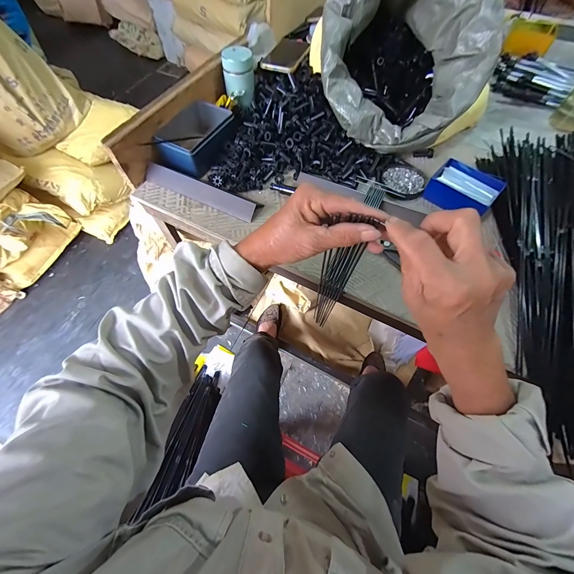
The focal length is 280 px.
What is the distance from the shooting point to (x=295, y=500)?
40.6 centimetres

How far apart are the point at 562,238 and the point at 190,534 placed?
613 mm

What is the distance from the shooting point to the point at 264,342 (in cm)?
66.4

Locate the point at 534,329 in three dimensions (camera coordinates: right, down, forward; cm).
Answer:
(35.2, 6.1, 39.6)

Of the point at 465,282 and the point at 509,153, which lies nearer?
the point at 465,282

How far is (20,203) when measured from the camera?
134.2 cm

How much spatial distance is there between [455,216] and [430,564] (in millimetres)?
274

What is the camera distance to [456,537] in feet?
0.79

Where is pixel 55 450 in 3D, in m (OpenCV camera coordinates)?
(-0.163, 0.115, 0.196)

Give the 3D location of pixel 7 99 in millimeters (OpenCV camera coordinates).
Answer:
(-1222, -822, 1216)

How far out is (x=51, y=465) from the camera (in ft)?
0.62

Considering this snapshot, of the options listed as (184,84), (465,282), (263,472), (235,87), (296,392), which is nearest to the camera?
(465,282)

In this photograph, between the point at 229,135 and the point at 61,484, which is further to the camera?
the point at 229,135

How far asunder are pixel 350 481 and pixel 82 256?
1.69m

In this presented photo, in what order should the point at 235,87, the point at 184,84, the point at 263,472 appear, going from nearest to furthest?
the point at 263,472
the point at 184,84
the point at 235,87

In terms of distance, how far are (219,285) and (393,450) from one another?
492 millimetres

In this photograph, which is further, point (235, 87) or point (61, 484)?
point (235, 87)

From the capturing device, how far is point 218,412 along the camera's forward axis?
557 mm

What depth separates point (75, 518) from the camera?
179mm

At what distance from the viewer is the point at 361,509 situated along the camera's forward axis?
1.441 feet

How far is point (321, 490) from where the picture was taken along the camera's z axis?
0.48 m

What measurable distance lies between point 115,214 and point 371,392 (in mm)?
1549

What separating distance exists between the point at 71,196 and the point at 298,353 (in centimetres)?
141.0
